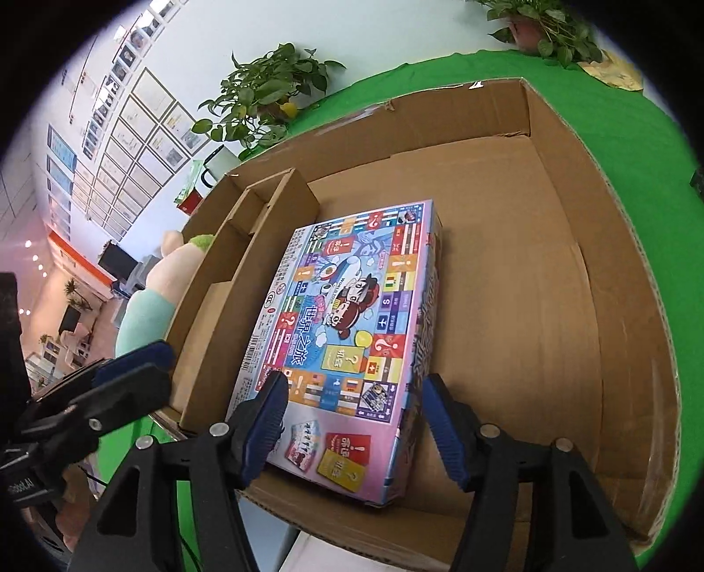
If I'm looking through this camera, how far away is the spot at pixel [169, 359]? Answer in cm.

12.9cm.

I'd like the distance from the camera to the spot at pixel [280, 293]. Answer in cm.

20.0cm.

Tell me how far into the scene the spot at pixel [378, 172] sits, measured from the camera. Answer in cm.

28.3cm.

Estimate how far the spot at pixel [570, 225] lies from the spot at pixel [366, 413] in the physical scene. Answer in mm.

179mm.

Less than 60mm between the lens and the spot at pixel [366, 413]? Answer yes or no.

No.

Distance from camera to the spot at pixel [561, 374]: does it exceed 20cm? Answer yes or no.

No.

